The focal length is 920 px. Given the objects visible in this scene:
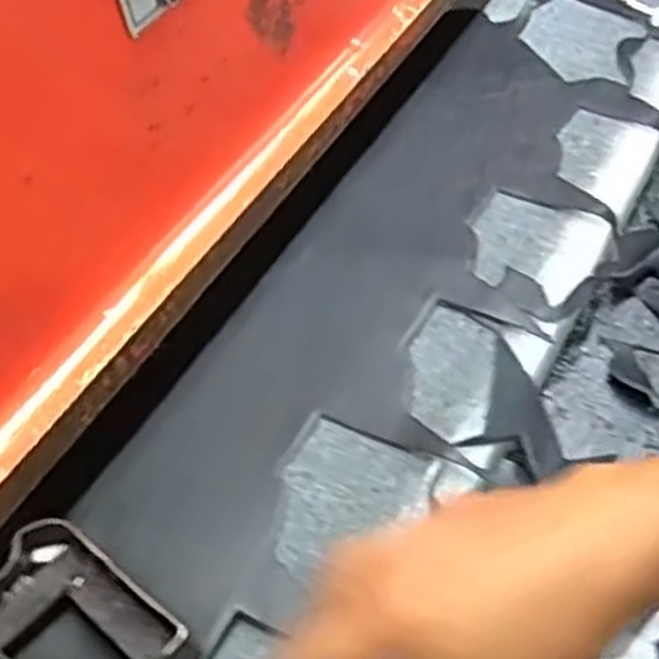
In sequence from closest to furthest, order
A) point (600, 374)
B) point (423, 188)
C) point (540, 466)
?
point (540, 466)
point (600, 374)
point (423, 188)

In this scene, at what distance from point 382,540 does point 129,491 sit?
0.242 m

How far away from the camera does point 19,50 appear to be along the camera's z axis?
40.6 cm

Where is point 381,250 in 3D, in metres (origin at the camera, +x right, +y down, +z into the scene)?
(0.038, -0.056, 0.637)

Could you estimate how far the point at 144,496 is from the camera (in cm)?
53.3

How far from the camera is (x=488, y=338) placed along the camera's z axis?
0.561 meters

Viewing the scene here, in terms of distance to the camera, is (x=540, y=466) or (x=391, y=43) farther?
(x=391, y=43)

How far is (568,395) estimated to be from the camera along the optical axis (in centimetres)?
56.9

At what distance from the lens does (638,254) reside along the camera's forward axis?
0.623m

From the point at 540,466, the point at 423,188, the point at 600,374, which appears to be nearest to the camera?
the point at 540,466

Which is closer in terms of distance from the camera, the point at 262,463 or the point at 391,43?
the point at 262,463

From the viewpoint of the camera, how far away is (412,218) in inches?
25.55

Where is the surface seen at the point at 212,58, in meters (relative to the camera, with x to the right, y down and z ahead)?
(-0.063, -0.152, 0.520)

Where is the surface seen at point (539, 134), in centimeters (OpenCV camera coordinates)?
(16.1, -14.9, 67.9)

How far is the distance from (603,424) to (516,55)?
1.151 ft

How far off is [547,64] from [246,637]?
513 mm

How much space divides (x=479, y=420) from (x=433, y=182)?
21.5 centimetres

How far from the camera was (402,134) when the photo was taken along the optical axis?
71.9 centimetres

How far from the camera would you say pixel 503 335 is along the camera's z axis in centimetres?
56.1

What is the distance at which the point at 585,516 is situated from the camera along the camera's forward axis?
0.305m

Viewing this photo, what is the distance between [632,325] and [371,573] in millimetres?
344

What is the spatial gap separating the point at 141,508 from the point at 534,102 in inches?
16.73
